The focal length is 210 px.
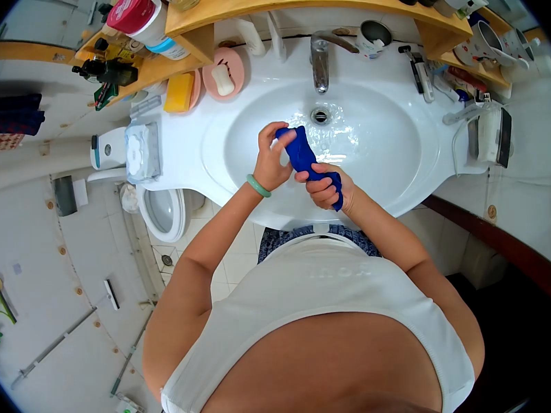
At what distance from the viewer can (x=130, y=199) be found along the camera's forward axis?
4.488 feet

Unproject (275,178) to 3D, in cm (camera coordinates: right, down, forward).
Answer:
(0.1, -5.5, 42.2)

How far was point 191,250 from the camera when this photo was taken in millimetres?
383

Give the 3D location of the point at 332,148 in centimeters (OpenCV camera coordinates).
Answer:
(17.8, -17.9, 62.6)

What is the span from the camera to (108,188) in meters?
1.312

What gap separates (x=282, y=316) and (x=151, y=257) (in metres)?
1.970

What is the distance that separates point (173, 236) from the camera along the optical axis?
1.218 meters

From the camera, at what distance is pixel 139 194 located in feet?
3.972

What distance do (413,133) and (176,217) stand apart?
1.229 meters

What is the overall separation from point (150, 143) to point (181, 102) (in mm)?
155

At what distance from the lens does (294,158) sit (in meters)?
0.377

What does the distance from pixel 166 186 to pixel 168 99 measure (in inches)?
10.69

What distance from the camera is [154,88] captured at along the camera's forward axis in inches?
17.74

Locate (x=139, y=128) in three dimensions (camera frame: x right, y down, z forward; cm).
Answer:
(-39.1, -22.6, 49.1)

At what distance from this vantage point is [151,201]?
124.6 cm

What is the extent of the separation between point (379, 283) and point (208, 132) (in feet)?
1.721

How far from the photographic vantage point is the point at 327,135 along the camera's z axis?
0.625 m

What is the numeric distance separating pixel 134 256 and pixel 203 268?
5.280 ft
